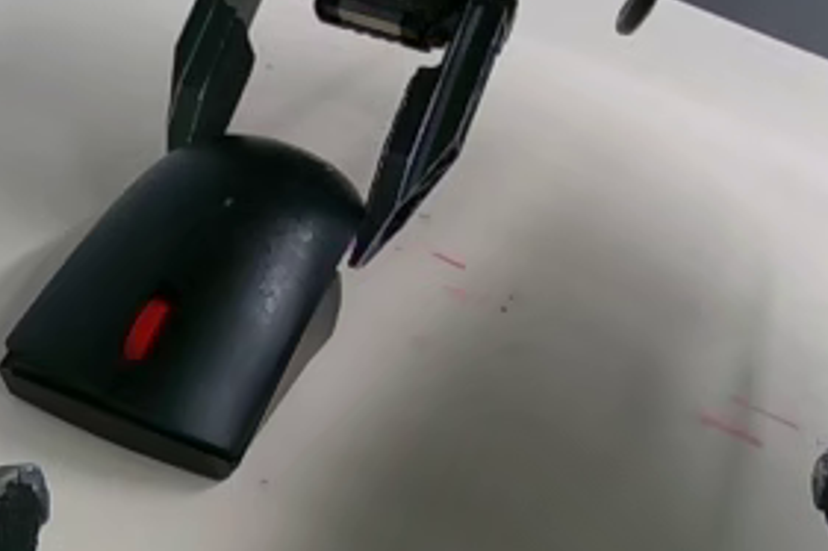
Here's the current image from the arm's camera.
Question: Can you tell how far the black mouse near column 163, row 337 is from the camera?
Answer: 25.7 cm

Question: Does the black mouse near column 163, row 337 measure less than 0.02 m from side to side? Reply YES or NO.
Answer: NO

